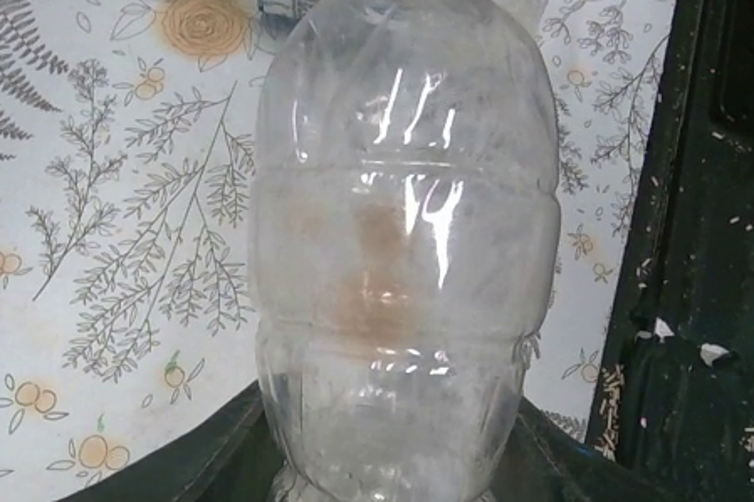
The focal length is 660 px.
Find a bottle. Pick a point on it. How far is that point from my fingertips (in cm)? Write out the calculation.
Where the fingertips would meet: at (387, 394), depth ~ 14.9 cm
Bottle: at (403, 220), depth ~ 9.3 cm
Ahead = object depth - fingertip depth = 9.3 - 14.9 = -5.6 cm
Right of the fingertips ~ 0.3 cm
Down from the fingertips ~ -3.1 cm
Distance = sqrt(ahead**2 + right**2 + down**2) = sqrt((-5.6)**2 + 0.3**2 + (-3.1)**2) = 6.4 cm
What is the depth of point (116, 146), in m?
0.303
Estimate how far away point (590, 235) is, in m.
0.322
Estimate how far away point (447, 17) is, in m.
0.105
